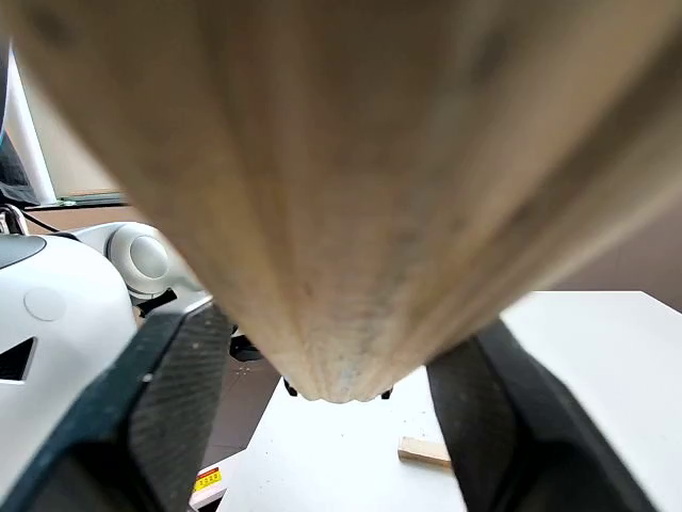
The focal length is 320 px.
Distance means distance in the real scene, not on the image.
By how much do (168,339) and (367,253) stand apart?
0.041 m

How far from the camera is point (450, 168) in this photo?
41 mm

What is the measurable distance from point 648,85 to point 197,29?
0.248 feet

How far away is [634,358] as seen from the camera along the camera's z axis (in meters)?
0.534

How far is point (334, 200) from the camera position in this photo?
0.043 metres

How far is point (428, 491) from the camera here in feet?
1.171

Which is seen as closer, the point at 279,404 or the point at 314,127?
the point at 314,127

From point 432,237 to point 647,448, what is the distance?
0.534 m

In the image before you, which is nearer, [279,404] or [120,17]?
[120,17]

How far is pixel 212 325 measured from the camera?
0.248 ft

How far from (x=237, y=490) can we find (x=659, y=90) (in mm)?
460

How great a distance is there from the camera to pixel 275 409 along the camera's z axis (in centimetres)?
49.5

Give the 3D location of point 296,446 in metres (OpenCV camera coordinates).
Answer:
(-0.050, 0.226, 0.427)

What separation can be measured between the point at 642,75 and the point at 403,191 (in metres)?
0.054

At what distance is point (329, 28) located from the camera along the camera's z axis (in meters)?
0.051

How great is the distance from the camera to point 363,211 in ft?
0.142

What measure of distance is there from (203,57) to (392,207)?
32 mm

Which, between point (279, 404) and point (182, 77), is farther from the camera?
point (279, 404)

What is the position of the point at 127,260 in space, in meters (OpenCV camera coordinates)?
(-0.176, -0.011, 0.275)

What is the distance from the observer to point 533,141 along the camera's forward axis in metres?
0.043

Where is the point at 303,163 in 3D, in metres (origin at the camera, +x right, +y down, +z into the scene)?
(-0.004, -0.015, 0.043)
